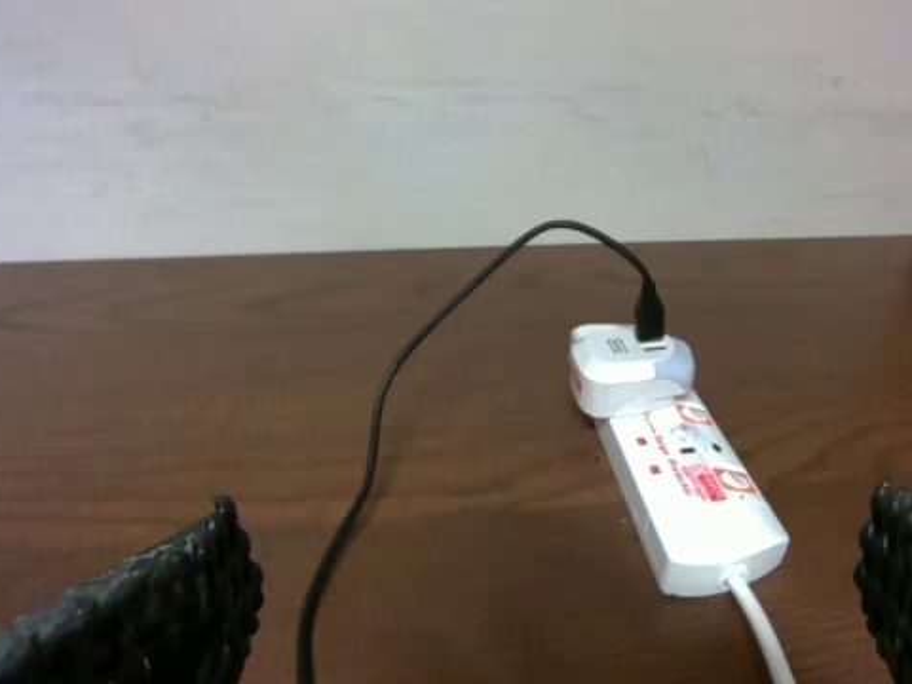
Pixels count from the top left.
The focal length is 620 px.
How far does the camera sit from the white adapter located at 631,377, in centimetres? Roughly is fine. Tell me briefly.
The white adapter located at 631,377 sits 34 centimetres from the camera.
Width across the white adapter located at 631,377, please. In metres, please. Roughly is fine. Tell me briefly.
The breadth of the white adapter located at 631,377 is about 0.05 metres.
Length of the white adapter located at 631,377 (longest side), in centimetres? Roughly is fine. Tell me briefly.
The physical length of the white adapter located at 631,377 comes to roughly 7 centimetres.
